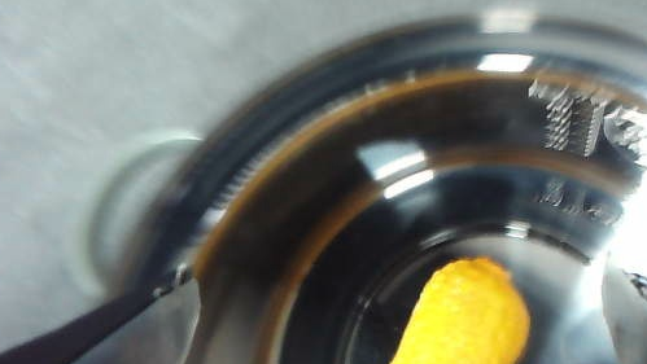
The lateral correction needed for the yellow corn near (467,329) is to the right.
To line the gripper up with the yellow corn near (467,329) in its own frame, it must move 52 mm down.
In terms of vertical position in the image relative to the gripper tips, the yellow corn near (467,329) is further down.
